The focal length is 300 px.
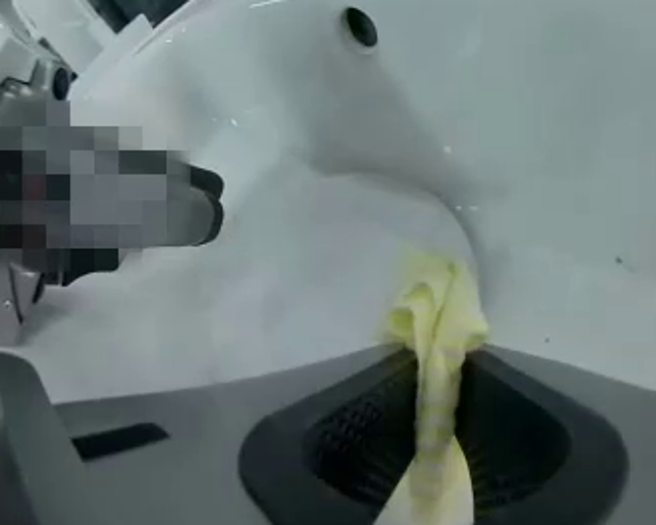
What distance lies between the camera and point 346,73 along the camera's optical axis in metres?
0.129

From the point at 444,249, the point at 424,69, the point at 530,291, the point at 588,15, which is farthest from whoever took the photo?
the point at 444,249

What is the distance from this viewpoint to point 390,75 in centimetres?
11.1

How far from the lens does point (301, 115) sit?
18.5 centimetres

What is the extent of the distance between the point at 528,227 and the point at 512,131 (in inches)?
1.98

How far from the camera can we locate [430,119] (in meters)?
0.113

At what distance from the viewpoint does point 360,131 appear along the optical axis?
0.506 feet

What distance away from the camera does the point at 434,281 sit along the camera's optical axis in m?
0.109

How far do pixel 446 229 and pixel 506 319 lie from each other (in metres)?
0.054

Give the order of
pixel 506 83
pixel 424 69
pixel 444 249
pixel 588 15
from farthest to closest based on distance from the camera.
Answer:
pixel 444 249
pixel 424 69
pixel 506 83
pixel 588 15

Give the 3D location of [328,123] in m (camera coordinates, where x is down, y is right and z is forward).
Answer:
(-0.081, -0.004, 0.171)

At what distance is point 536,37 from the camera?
2.19 inches

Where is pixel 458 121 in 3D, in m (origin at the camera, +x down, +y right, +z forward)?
(-0.055, 0.049, 0.102)

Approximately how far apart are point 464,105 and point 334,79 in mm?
75

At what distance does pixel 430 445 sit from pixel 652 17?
15.3 centimetres

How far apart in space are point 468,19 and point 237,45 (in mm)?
169

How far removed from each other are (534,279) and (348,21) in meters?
0.145

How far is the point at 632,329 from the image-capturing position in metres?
0.087

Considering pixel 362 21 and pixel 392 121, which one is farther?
pixel 392 121

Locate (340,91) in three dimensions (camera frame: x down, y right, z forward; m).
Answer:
(-0.086, 0.001, 0.142)

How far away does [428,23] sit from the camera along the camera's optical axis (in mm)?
79

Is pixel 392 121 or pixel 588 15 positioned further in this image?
pixel 392 121

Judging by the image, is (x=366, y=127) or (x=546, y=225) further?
(x=366, y=127)
